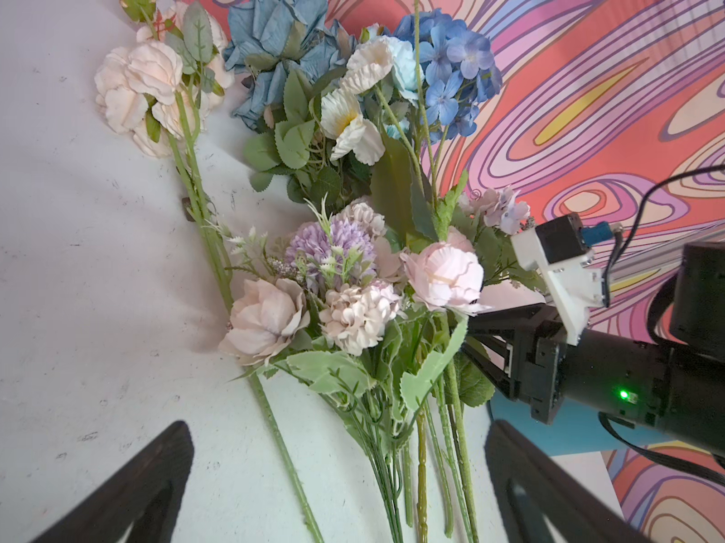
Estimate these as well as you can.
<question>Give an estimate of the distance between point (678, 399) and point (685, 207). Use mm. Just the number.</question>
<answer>643</answer>
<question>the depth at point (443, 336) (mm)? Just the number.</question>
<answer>188</answer>
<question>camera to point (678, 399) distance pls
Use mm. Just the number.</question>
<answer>213</answer>
